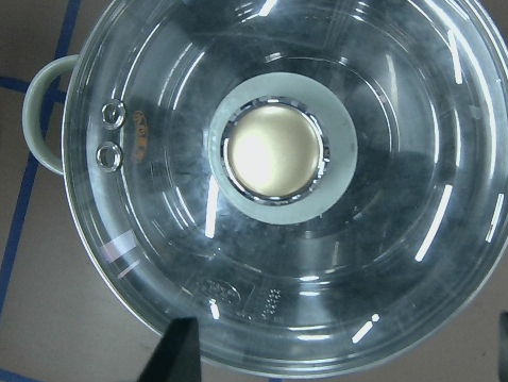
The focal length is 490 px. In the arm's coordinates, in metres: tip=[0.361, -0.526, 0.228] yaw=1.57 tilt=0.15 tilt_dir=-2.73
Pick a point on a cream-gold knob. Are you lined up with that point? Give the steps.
Cream-gold knob: at (274, 147)
Spot straight below the gripper: (342, 230)
Error right in the image ≈ -0.027 m
Error up in the image ≈ 0.060 m
Image right, in the arm's axes = (cos(yaw), sin(yaw)) = (cos(1.57), sin(1.57)) = (0.001, 1.000)
Image up, in the arm's axes = (-sin(yaw), cos(yaw)) = (-1.000, 0.001)
Move = error right · image right + error up · image up = -0.027 · (0.001, 1.000) + 0.060 · (-1.000, 0.001) = (-0.060, -0.027) m
Target = tip + move = (0.361, -0.526) + (-0.060, -0.027) = (0.301, -0.553) m
Length of the move = √((-0.060)² + (-0.027)²) = 0.066 m
Lined up (within 0.02 m)? 0.066 ≥ 0.02, so no
